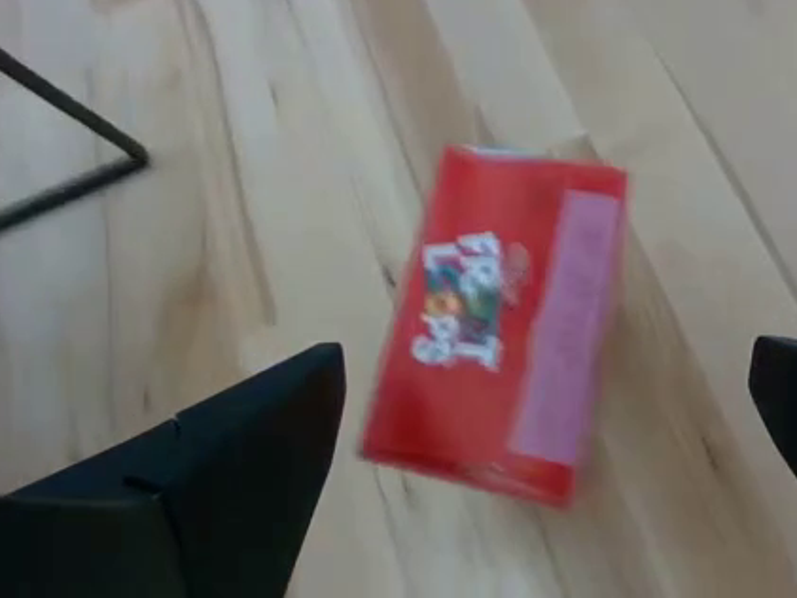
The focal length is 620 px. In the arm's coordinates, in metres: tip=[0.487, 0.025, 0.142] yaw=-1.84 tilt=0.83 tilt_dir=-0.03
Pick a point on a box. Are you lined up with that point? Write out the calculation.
Box: at (498, 343)
Spot straight below the gripper: (557, 385)
Offset right in the image ≈ -0.011 m
Offset up in the image ≈ 0.008 m
Image right, in the arm's axes = (cos(yaw), sin(yaw)) = (cos(-1.84), sin(-1.84)) = (-0.266, -0.964)
Image up, in the arm's axes = (-sin(yaw), cos(yaw)) = (0.964, -0.266)
Move = offset right * image right + offset up * image up = -0.011 * (-0.266, -0.964) + 0.008 * (0.964, -0.266) = (0.011, 0.008) m
New position = tip + move = (0.487, 0.025) + (0.011, 0.008) = (0.498, 0.033) m
Distance to move = sqrt(0.011^2 + 0.008^2) = 0.014 m
Lined up (within 0.02 m)? 0.014 < 0.02, so yes
